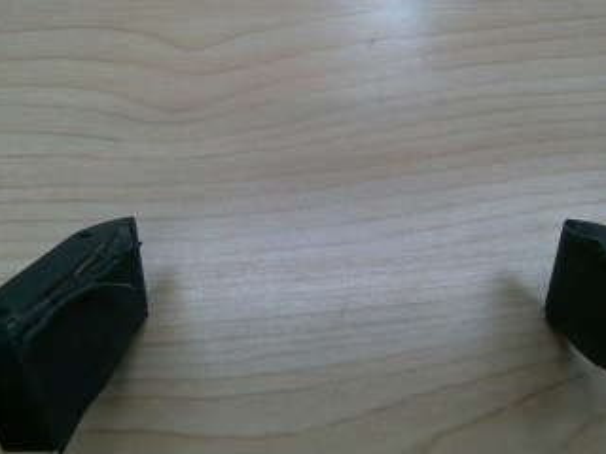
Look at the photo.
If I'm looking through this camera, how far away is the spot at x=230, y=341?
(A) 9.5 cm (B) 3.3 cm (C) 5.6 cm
(A) 9.5 cm
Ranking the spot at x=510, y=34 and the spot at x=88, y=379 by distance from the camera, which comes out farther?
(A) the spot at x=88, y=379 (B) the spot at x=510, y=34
(B) the spot at x=510, y=34
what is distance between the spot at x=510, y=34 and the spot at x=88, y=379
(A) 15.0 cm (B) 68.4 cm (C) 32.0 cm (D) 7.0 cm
(A) 15.0 cm
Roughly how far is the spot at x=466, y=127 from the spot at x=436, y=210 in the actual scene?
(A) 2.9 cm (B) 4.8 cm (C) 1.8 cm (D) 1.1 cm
(A) 2.9 cm
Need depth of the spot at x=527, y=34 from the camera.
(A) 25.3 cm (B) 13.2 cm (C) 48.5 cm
(B) 13.2 cm
